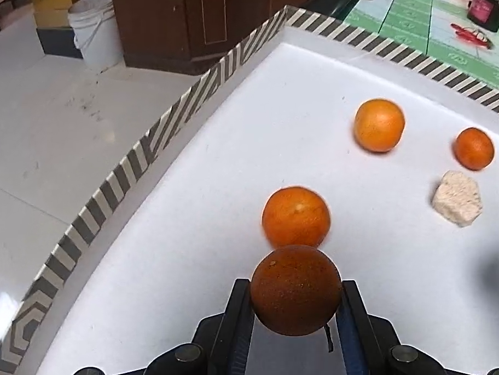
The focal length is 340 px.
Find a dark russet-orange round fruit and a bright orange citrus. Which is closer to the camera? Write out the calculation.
Dark russet-orange round fruit: pixel (296, 290), depth ≈ 10.3 cm
Bright orange citrus: pixel (296, 217), depth ≈ 15.0 cm
Comparison: 10.3 < 15.0
Closer: dark russet-orange round fruit
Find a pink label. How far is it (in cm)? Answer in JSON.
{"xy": [487, 7], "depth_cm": 38.3}
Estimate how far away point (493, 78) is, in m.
0.316
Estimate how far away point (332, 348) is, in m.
0.144
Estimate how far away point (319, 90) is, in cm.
24.0
